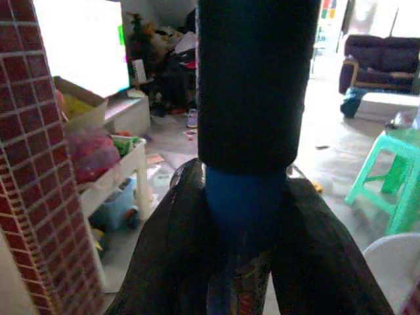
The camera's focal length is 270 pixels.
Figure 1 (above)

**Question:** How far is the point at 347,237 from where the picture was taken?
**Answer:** Depth: 62 millimeters.

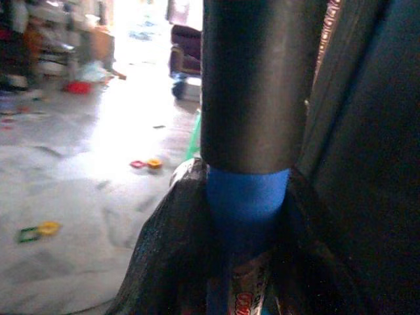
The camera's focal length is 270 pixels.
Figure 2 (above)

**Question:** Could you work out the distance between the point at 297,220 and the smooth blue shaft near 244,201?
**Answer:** ~13 millimeters

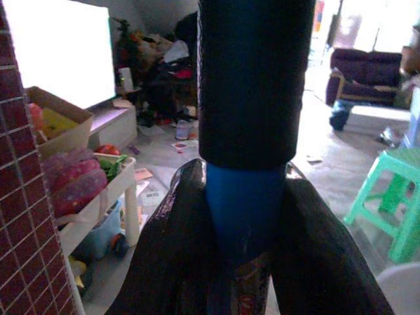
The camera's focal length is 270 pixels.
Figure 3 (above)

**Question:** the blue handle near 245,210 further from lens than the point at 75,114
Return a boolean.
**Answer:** False

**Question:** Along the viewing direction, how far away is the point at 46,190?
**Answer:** Somewhere near 529 millimeters.

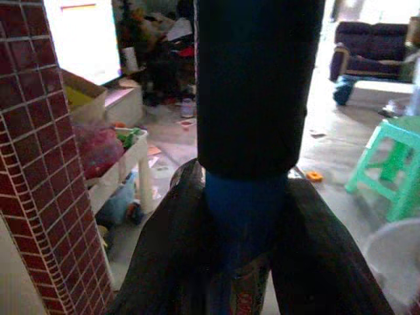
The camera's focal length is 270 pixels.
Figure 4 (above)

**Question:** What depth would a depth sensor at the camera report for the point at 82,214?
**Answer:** It's about 640 millimeters away.

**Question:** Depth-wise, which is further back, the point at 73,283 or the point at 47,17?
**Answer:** The point at 73,283 is farther.

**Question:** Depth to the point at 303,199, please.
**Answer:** Estimated at 69 millimeters.

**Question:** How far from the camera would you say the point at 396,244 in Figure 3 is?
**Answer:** About 1101 millimeters.

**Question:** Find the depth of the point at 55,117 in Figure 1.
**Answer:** Looks like 590 millimeters.

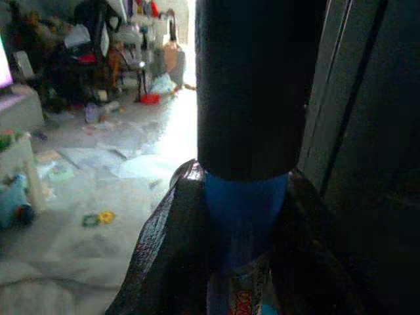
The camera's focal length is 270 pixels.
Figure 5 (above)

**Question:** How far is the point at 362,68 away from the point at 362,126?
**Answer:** About 119 millimeters, straight-line.

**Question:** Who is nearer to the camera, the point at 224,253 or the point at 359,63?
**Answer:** The nearer one is the point at 224,253.

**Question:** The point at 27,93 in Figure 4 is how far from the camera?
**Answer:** About 449 millimeters from the camera.

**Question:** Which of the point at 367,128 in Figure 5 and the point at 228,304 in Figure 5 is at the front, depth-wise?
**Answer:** That's the point at 228,304 in Figure 5.

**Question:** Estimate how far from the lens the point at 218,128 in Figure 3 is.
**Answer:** The depth is 58 millimeters.

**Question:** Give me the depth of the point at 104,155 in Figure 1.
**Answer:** Close to 897 millimeters.

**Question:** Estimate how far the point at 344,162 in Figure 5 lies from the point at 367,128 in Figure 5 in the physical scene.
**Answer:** The distance is about 91 millimeters.

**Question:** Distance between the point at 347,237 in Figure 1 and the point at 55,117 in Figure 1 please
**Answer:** It comes to 654 millimeters.

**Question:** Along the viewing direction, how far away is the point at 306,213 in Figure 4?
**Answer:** The depth is 64 millimeters.

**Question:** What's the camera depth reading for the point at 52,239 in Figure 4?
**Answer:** Its depth is about 541 millimeters.

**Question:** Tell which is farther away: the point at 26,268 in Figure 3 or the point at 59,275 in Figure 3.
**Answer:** The point at 59,275 in Figure 3 is more distant.

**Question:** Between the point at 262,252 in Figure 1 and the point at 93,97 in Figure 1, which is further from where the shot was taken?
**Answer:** Probably the point at 93,97 in Figure 1.

